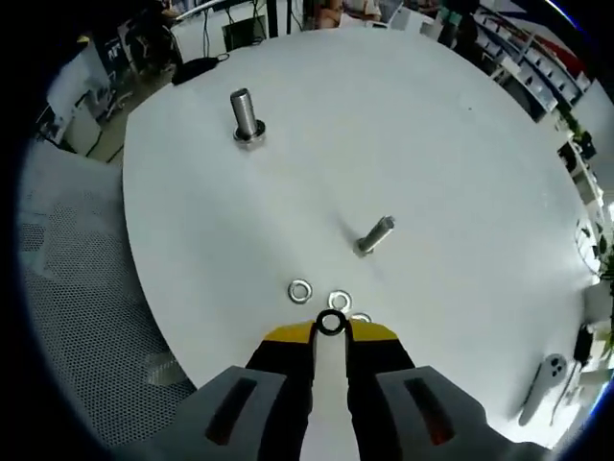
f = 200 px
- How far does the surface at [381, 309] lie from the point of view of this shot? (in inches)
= 6.0
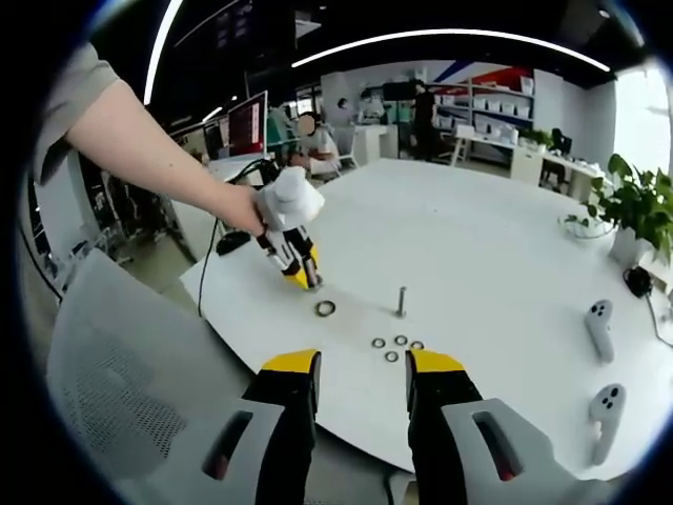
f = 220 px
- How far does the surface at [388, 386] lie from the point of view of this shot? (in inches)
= 9.5
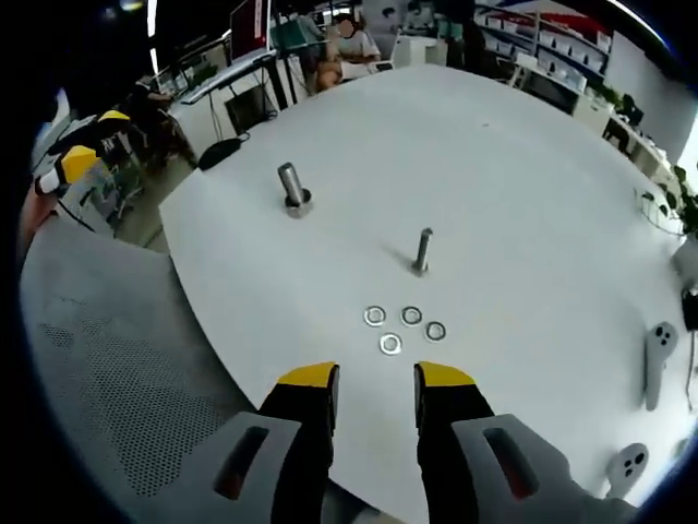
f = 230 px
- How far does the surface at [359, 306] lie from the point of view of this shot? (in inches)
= 8.1
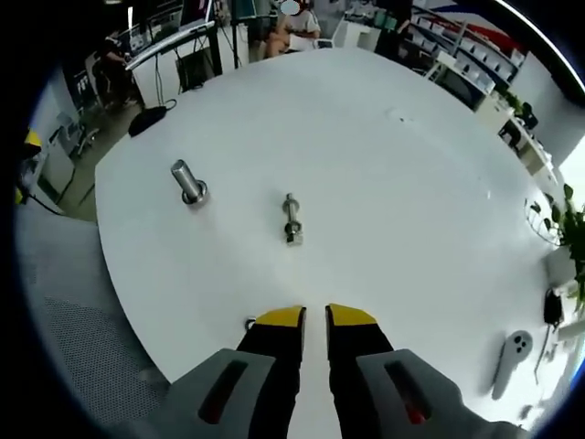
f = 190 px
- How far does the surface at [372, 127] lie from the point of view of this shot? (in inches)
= 12.2
